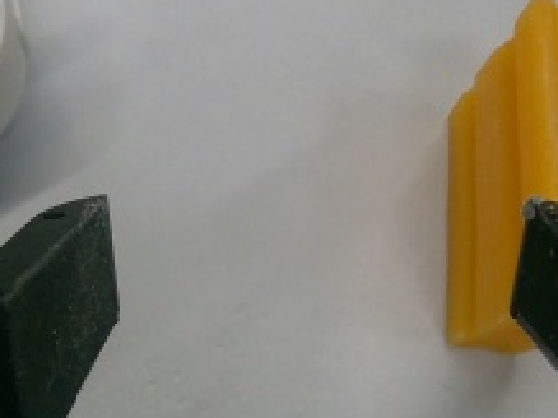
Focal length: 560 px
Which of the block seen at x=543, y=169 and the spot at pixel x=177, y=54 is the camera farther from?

The spot at pixel x=177, y=54.

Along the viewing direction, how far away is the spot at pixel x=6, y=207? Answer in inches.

8.1 inches from the camera.

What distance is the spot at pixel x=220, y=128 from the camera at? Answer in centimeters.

It's about 23.1 centimeters away.

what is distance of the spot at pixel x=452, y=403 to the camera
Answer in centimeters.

19.4 centimeters from the camera.

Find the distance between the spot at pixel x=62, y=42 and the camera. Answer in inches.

9.4 inches or so.

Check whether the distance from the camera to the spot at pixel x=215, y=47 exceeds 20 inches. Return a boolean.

false

